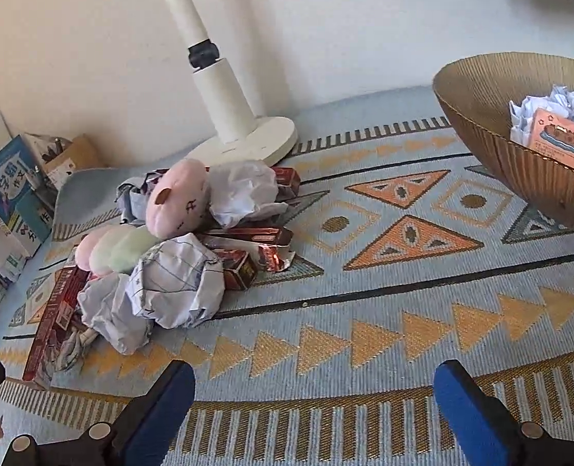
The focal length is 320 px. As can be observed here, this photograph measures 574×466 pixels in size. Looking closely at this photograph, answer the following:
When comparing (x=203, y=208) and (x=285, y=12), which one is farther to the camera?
(x=285, y=12)

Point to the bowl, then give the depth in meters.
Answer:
[540,178], 0.109 meters

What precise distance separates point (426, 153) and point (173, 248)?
220mm

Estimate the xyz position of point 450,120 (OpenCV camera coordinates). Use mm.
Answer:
(99, -74, 171)

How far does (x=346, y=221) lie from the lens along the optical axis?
0.728 ft

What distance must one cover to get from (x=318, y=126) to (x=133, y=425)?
0.36 m

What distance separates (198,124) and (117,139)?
0.16m

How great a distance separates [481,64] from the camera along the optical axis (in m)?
0.23

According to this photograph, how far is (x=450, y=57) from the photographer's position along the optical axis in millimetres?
337

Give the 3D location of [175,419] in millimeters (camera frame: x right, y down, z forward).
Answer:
(-36, 56, 82)

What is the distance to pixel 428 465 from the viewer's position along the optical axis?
0.09 metres

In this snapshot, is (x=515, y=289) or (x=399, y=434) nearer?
(x=399, y=434)

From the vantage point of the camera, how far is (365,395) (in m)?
0.13

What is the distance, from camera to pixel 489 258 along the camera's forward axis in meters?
0.16

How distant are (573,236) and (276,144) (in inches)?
11.03

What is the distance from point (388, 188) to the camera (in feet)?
0.77

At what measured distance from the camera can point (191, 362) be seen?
175 millimetres

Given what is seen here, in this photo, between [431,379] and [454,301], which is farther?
[454,301]
